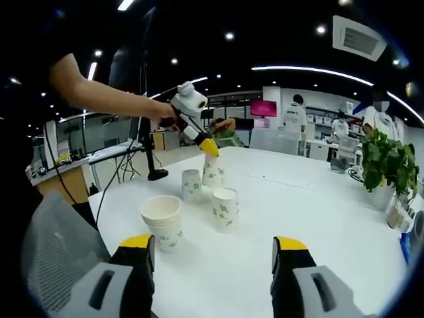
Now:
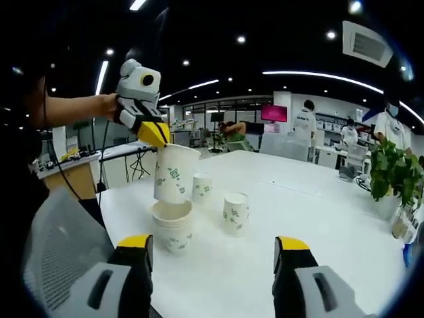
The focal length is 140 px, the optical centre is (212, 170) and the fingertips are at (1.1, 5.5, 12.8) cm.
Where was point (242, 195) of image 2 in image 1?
[231, 191]
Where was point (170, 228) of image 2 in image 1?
[160, 227]
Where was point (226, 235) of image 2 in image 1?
[217, 231]
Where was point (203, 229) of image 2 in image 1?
[192, 226]
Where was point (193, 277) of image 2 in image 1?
[185, 274]
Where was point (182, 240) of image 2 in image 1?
[172, 237]
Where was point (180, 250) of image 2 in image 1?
[171, 247]
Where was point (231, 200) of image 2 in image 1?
[220, 196]
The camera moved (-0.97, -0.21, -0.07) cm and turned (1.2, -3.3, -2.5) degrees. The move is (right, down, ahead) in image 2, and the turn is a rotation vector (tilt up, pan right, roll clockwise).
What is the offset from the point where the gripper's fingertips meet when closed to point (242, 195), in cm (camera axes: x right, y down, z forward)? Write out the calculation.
In image 1: (231, 191)
Lens distortion: small
Corrected for the turn = (231, 191) rotated by (-1.2, 3.3, 2.5) degrees = (238, 195)
Parallax in x = 238 - 242 = -4 px, too small to triangulate
Estimated depth: about 30.4 cm
Right of the camera: about 6.6 cm
Down from the camera: about 5.7 cm
Offset = (right, down, depth) - fingertips = (6.6, 5.7, 30.4) - (1.1, 5.5, 12.8) = (5.5, 0.2, 17.6) cm
Between the fingers? no
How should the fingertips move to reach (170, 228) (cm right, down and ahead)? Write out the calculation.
In image 1: (160, 227)
Lens distortion: too large to triangulate
Estimated depth: about 20.4 cm
Right of the camera: about -6.7 cm
Down from the camera: about 9.5 cm
Offset = (right, down, depth) - fingertips = (-6.7, 9.5, 20.4) - (1.1, 5.5, 12.8) = (-7.8, 4.0, 7.6) cm
Between the fingers? no
